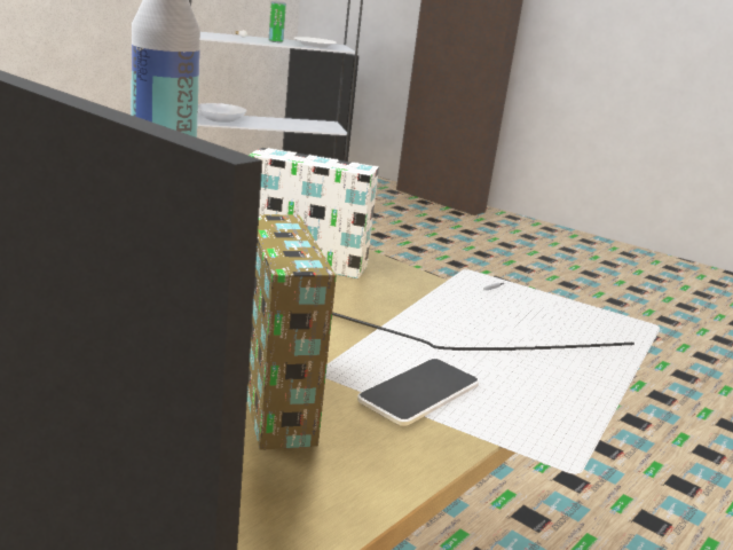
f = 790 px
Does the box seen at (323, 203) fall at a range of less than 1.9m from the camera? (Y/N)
Y
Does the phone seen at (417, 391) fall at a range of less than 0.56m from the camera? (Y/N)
N
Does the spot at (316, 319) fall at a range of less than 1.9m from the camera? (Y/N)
Y
